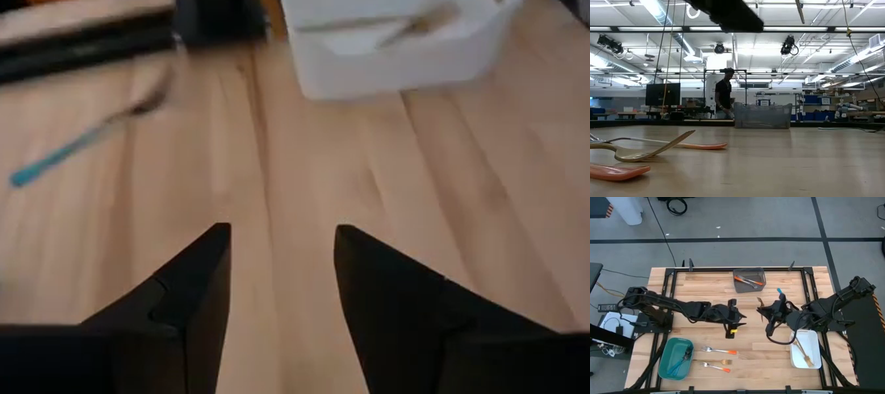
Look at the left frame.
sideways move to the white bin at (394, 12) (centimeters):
right by 13.8
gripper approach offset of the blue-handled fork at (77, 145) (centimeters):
33.1
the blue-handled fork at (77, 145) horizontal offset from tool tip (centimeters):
left by 19.6
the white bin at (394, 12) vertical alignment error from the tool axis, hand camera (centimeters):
up by 6.3
